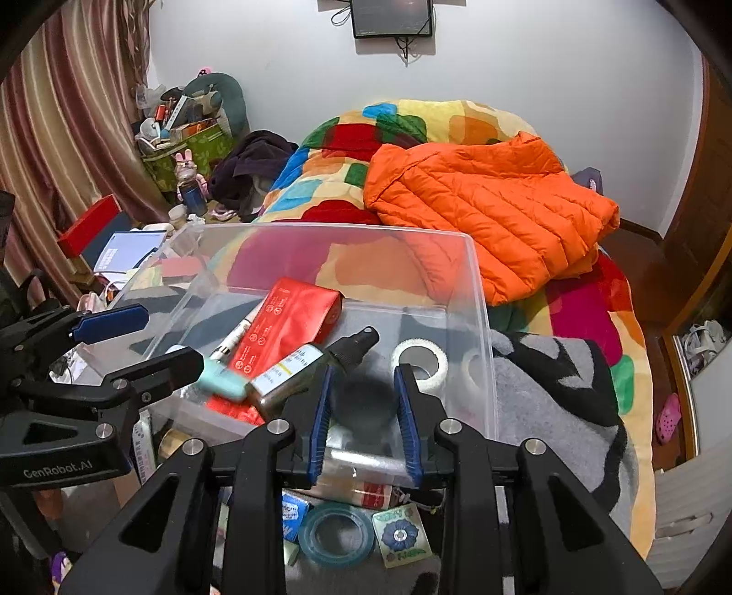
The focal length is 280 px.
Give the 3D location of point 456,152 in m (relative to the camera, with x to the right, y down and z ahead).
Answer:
(0.173, -0.270, 0.433)

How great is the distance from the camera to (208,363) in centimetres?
16.9

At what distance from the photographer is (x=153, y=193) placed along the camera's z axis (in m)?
1.369

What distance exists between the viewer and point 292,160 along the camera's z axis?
0.687m

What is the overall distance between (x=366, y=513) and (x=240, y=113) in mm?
1876

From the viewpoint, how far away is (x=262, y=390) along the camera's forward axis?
137 mm

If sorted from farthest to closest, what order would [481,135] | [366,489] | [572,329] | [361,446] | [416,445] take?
[481,135]
[572,329]
[361,446]
[366,489]
[416,445]

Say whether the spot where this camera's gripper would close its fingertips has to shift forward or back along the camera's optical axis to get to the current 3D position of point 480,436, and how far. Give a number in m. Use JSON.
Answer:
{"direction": "back", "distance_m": 0.061}

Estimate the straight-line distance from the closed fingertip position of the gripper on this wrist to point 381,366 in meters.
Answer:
0.073

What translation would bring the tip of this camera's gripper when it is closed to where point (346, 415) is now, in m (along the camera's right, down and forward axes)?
(-0.010, 0.036, 0.044)

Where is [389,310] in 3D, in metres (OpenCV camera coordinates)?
(0.025, 0.005, 0.240)

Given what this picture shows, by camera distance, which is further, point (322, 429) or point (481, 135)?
point (481, 135)

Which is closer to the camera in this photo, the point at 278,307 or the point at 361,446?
the point at 361,446

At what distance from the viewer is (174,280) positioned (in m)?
0.221

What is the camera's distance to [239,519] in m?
0.040

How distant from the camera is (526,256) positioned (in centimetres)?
33.0

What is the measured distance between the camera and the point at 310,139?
68.2 cm

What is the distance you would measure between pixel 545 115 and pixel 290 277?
5.528 ft

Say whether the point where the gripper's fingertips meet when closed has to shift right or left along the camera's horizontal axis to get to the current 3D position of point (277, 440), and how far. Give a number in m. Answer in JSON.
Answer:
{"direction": "left", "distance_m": 0.023}

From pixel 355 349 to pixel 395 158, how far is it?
0.485m

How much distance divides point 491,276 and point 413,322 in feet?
0.600

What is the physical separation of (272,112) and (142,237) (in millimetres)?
1205

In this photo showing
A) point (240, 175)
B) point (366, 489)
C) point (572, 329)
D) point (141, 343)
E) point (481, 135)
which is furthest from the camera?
point (240, 175)

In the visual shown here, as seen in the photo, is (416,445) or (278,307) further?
(278,307)

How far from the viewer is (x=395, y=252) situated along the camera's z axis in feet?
0.682

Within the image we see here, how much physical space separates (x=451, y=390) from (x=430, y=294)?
0.091 m

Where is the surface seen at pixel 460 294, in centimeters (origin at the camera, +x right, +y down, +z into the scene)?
(6.9, -0.7, 18.6)
